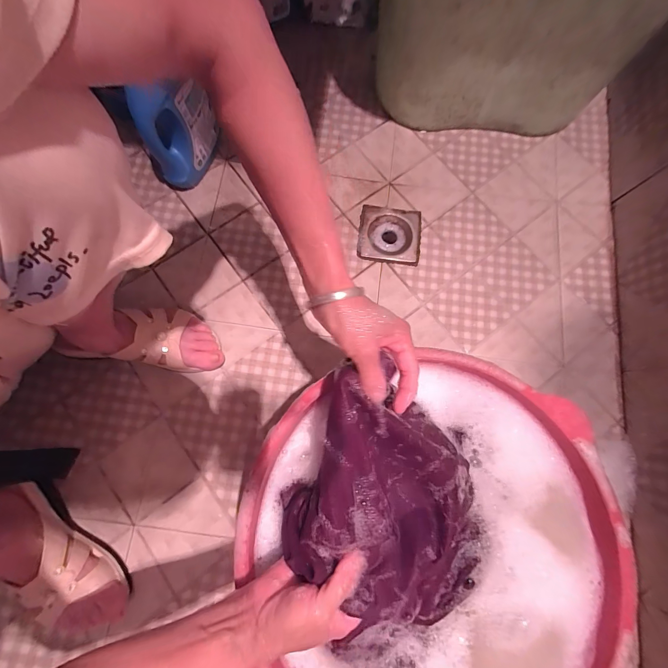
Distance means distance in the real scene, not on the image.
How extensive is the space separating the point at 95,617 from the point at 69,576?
0.067 metres

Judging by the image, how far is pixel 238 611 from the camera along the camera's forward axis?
0.871 ft

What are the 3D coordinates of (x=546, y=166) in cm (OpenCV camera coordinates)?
(38.3, -30.2, 57.0)

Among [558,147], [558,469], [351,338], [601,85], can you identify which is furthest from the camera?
[558,147]

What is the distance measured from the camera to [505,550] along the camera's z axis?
0.339m

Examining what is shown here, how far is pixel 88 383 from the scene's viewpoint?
1.557 ft

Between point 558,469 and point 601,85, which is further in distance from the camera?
point 601,85

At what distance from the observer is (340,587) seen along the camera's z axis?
10.45 inches

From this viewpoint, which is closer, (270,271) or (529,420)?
(529,420)

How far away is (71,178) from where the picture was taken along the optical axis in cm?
15.2

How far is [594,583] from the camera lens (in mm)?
328

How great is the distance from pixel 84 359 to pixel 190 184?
33.6 centimetres

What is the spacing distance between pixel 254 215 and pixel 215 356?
0.255 meters

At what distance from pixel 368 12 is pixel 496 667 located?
100.9 cm

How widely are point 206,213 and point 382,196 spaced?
0.316 metres

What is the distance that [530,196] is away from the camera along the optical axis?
22.03 inches

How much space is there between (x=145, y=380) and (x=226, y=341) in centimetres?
13.0

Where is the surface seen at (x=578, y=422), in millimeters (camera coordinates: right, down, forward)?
(270, 98, 348)

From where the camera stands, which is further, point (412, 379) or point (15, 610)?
point (15, 610)

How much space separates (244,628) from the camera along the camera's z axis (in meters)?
0.254

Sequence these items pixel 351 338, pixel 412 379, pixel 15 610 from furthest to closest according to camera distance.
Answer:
pixel 15 610, pixel 412 379, pixel 351 338

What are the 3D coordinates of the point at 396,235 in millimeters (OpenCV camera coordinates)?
(113, -176, 566)

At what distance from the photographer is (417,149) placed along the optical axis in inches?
23.24
